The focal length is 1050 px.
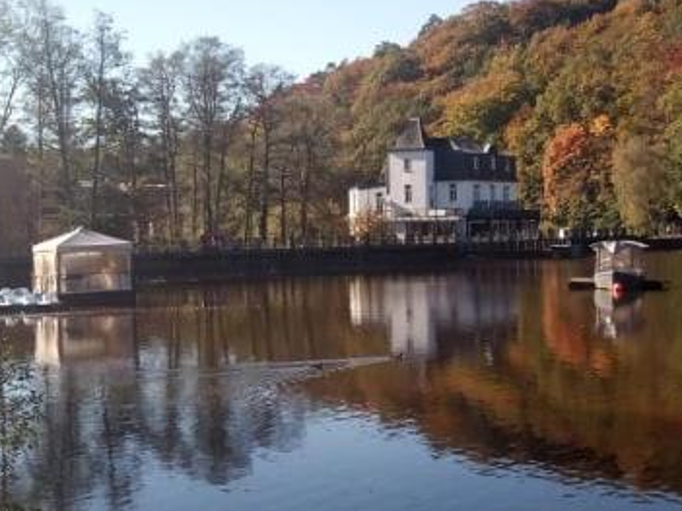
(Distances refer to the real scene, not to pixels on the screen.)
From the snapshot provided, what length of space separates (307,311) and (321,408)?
62.1 feet

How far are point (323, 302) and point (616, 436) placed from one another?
26716 mm

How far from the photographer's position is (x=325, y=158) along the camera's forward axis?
6733cm

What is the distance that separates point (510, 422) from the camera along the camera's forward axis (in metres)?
17.9

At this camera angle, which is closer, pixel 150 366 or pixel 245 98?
pixel 150 366

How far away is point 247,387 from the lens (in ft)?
71.2

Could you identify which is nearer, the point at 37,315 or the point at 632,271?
the point at 37,315

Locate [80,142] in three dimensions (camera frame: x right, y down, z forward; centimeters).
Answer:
(-1353, -583, 5478)

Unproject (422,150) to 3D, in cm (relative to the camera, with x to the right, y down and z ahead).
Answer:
(605, -776, 7787)

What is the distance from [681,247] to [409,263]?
2252 centimetres

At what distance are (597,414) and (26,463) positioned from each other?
9616 mm

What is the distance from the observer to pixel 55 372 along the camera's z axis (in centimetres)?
2367

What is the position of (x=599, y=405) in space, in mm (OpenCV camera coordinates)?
(4765, 2762, 19173)

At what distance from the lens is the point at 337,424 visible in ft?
59.3

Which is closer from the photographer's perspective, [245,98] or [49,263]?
[49,263]

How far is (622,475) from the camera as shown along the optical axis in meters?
14.1

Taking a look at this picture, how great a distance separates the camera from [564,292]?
45.5m

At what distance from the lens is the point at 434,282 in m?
53.1

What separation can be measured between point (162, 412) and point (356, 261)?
4491 cm

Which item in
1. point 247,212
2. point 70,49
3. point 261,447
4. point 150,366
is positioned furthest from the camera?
point 247,212

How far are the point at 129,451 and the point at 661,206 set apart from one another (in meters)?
69.8

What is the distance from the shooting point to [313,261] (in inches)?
2416

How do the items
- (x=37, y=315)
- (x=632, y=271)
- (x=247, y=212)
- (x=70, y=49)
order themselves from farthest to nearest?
(x=247, y=212) > (x=70, y=49) > (x=632, y=271) > (x=37, y=315)
